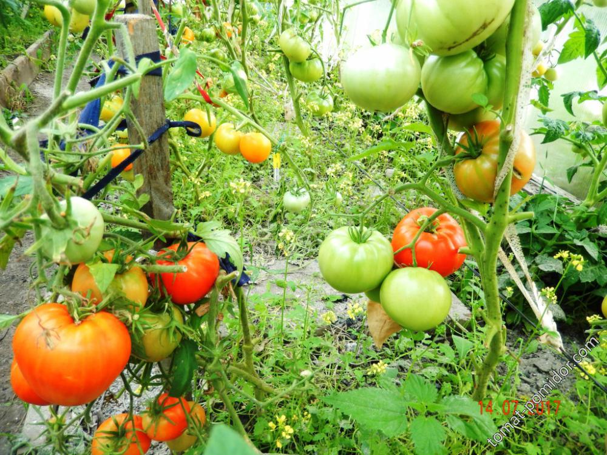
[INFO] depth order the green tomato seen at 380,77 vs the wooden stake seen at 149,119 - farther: wooden stake
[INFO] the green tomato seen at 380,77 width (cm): 7.5
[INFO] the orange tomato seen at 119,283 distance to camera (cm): 52.3
